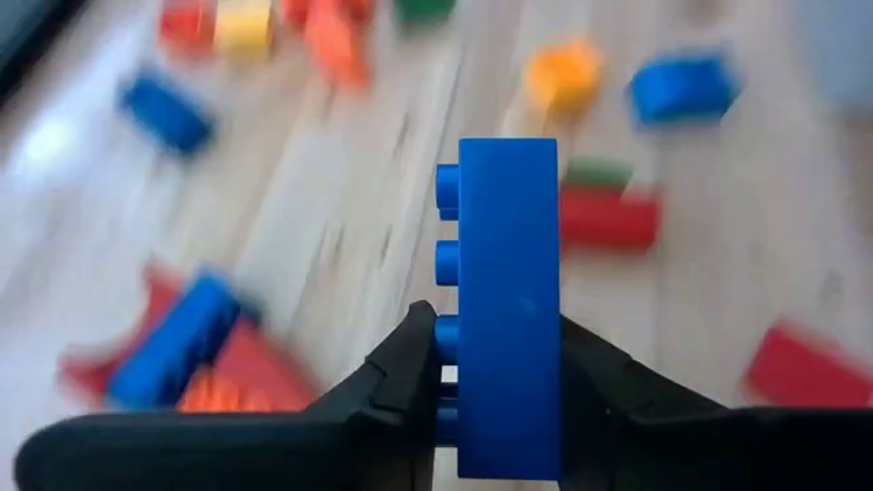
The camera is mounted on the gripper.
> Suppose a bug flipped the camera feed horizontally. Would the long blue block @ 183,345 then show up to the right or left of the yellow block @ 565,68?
right
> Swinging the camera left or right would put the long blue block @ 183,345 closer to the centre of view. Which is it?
left
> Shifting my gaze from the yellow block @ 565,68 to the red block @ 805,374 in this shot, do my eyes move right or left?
right
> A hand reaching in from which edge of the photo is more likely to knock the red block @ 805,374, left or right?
right
